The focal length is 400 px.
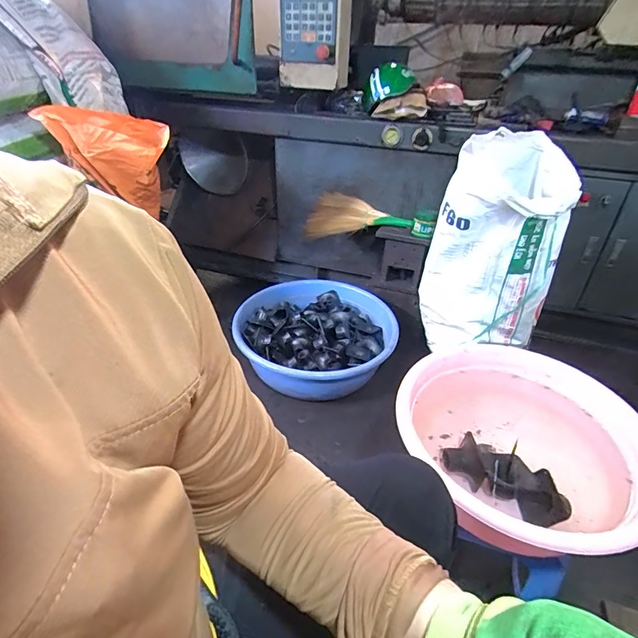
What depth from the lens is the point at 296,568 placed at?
275 mm

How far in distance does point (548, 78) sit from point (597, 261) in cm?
76.8

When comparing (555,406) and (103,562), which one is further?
(555,406)

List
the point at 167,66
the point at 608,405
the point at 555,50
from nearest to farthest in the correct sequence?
the point at 608,405
the point at 555,50
the point at 167,66

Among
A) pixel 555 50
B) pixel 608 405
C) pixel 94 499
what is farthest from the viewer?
pixel 555 50

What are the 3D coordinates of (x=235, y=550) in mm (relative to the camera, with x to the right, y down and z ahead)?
(-67, 185, 321)

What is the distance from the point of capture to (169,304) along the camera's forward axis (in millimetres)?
192

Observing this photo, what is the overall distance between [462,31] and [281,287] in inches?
72.00

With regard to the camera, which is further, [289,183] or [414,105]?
[289,183]

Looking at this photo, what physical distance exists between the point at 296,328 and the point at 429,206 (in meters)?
0.708

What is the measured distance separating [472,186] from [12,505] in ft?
4.260

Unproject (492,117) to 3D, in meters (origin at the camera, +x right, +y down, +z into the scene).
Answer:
(0.693, -0.808, 1.610)

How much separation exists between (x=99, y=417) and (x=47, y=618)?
69mm

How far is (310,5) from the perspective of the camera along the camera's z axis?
140.2 centimetres

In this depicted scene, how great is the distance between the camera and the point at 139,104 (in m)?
1.911

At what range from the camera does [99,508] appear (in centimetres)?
14.5

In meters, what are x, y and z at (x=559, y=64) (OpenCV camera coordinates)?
(0.909, -0.965, 1.522)

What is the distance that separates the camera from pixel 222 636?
0.974 ft

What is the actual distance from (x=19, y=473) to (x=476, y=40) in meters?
2.878

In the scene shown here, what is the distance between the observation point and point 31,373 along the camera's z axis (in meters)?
0.142

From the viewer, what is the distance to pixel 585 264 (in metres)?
1.682

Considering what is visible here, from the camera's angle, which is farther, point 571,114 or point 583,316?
point 583,316

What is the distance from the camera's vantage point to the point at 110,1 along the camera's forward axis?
1.601 m
